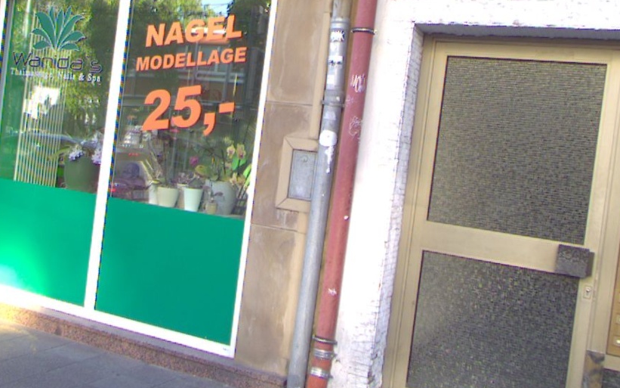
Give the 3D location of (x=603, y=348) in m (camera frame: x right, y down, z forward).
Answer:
(1.53, 0.78, 4.16)

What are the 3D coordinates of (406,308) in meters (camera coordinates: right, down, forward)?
(0.55, 0.65, 4.53)

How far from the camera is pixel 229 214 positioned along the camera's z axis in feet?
17.2

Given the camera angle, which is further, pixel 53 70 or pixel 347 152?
pixel 53 70

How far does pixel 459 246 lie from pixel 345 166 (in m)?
0.82

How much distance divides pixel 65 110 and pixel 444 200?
334cm

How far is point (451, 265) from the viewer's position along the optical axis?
4463 millimetres

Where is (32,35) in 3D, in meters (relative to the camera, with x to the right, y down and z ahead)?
(-2.16, -1.19, 5.57)

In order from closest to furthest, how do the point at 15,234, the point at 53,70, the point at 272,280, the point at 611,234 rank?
the point at 611,234
the point at 272,280
the point at 15,234
the point at 53,70

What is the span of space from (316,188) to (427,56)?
3.35 feet

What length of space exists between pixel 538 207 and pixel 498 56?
854 mm

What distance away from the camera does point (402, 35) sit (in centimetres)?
434

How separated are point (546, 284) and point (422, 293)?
0.68m

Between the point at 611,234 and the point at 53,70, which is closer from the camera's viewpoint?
the point at 611,234

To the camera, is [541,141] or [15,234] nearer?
[541,141]

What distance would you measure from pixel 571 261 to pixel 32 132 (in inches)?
158

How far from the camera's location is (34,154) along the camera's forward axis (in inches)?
228

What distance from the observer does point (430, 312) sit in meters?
4.48

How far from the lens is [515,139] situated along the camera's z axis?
14.3 feet

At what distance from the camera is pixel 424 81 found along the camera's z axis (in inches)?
179

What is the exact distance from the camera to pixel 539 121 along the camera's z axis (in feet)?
14.2

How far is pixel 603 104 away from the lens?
4.17m

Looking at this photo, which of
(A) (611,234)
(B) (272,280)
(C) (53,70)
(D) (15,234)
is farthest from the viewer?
(C) (53,70)
